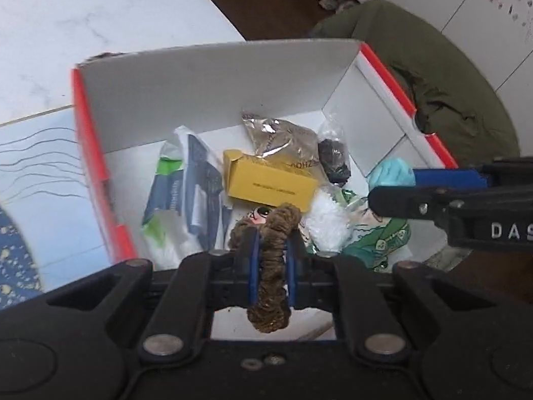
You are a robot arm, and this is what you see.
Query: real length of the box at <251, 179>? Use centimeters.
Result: 7.7 cm.
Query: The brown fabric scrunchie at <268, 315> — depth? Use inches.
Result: 5.4 in.
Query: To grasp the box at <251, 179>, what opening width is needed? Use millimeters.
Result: 35 mm.
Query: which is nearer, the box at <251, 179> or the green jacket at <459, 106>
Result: The box.
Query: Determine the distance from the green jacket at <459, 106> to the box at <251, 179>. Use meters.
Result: 0.502 m.
